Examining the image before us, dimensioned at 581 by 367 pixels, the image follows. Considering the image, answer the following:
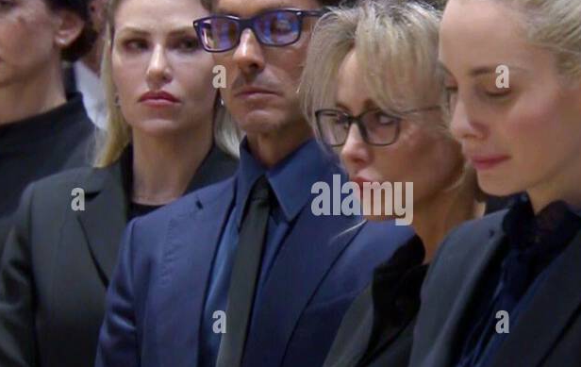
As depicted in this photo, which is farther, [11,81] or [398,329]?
[11,81]

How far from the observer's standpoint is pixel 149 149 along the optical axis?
5.96 m

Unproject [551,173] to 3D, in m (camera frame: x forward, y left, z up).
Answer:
(4.64, -0.32, 0.01)

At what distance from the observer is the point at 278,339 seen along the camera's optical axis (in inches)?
214

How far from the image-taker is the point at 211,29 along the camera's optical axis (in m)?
5.58

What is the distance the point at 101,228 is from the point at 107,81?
24 centimetres

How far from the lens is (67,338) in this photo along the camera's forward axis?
598 centimetres

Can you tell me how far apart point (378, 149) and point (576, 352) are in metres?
0.70

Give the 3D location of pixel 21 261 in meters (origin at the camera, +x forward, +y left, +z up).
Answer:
(6.17, 0.44, -0.13)

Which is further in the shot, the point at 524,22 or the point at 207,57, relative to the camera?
the point at 207,57

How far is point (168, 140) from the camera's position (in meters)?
5.92

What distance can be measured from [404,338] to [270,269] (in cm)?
64

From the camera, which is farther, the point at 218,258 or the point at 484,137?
the point at 218,258

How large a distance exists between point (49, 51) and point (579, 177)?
1.87 meters

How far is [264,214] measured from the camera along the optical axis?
555cm

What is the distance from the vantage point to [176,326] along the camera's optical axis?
549 cm

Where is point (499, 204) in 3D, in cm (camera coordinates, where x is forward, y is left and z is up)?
(521, -29, -3)

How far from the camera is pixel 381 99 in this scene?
5.02 metres

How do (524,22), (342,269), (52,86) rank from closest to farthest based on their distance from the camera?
(524,22) < (342,269) < (52,86)

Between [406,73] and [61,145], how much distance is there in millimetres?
1498

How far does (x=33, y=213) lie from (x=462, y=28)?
171 cm

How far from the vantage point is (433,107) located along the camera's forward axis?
501 centimetres

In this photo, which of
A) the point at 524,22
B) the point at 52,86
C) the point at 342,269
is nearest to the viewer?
the point at 524,22
